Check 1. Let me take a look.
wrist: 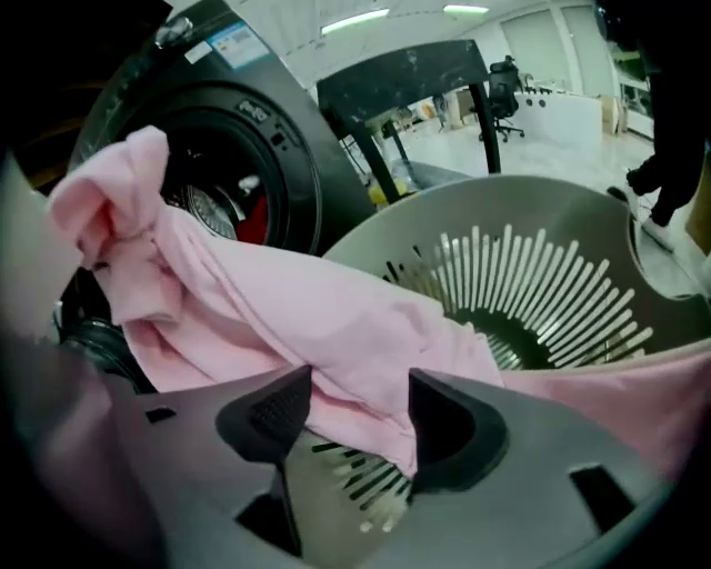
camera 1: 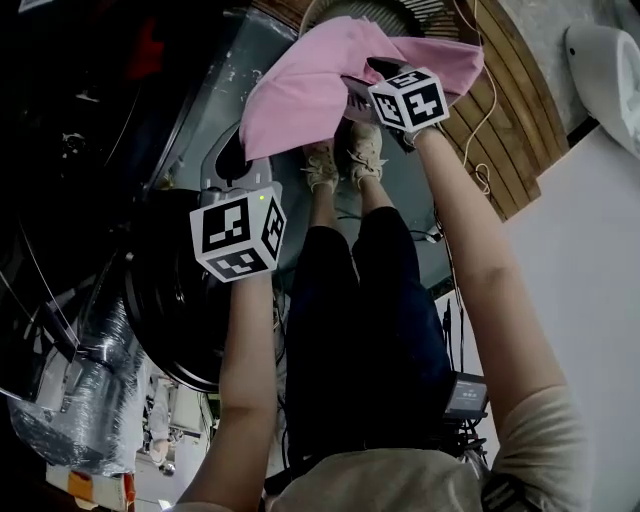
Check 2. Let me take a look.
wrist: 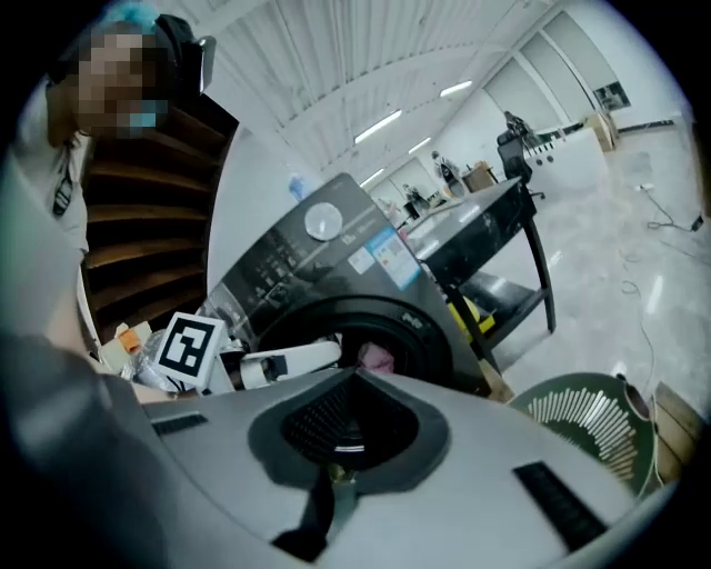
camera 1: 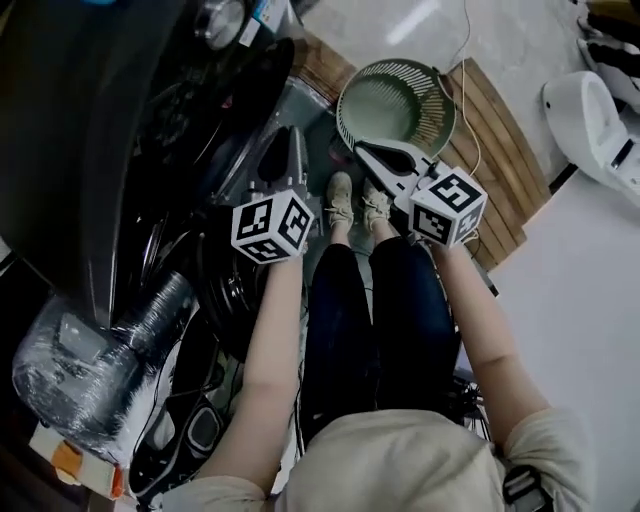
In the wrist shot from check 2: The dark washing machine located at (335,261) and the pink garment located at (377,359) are 367 millimetres apart.
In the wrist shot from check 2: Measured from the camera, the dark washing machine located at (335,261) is 294 millimetres away.
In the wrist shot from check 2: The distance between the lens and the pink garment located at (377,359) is 510 millimetres.
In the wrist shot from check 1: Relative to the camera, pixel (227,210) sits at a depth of 549 millimetres.
